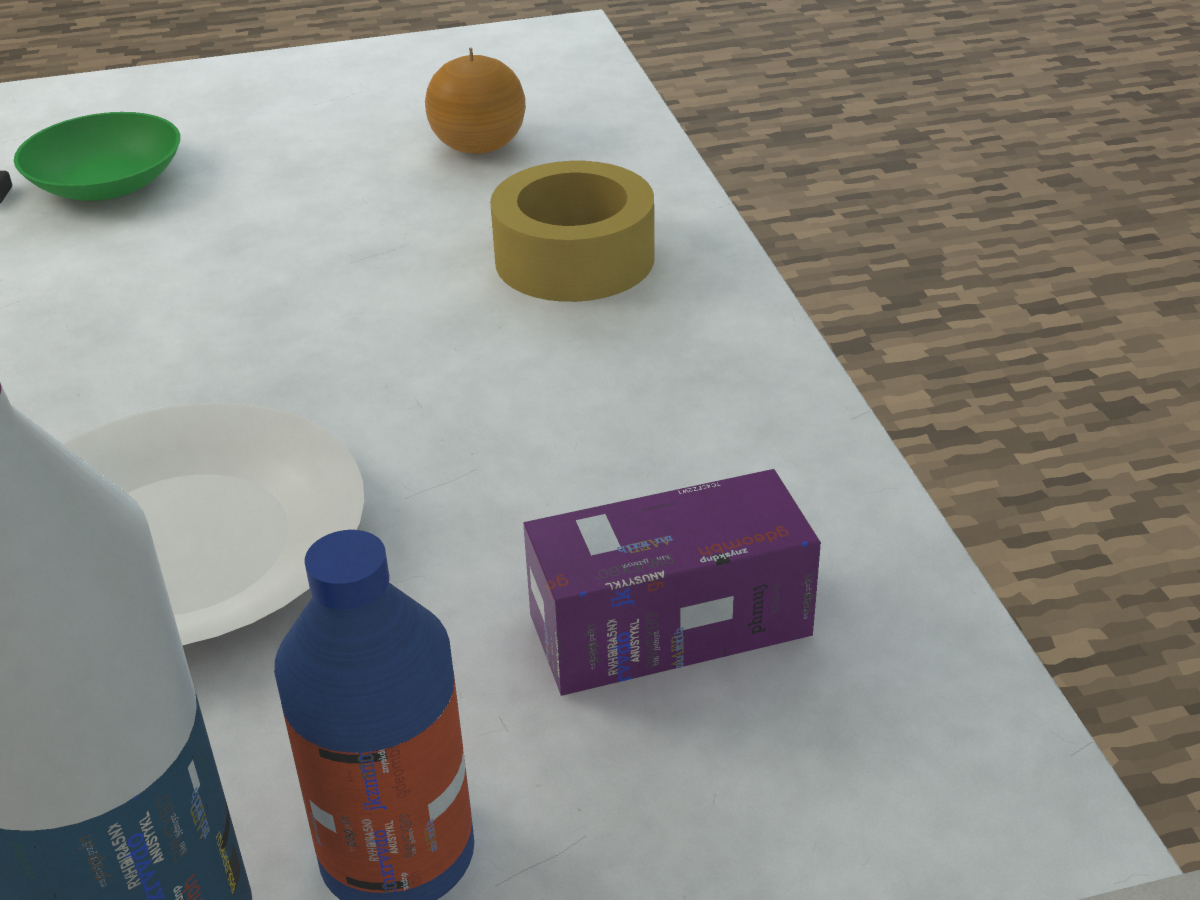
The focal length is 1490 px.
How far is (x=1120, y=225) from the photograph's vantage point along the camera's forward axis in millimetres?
2793

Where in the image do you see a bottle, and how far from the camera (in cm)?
[375,729], 56.4 cm

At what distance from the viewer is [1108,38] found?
3.47 m

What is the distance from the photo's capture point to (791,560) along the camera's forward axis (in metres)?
0.72

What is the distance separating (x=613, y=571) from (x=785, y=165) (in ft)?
7.96

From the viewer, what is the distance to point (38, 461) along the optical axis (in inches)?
17.33

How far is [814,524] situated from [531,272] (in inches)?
11.54

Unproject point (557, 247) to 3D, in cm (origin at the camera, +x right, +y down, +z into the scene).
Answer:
(-2.8, -13.4, 98.7)

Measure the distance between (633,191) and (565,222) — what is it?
0.228 ft

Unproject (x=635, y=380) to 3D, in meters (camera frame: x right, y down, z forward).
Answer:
(0.022, -0.044, 0.938)

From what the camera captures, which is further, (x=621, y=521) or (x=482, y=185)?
(x=482, y=185)

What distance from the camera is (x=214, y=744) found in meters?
0.71

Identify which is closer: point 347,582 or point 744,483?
point 347,582

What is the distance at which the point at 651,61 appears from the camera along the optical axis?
3437 millimetres

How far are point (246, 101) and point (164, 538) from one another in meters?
0.57

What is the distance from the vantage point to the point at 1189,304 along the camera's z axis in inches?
101.35

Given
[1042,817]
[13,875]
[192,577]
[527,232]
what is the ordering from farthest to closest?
[527,232] → [192,577] → [1042,817] → [13,875]

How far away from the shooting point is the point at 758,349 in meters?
0.96
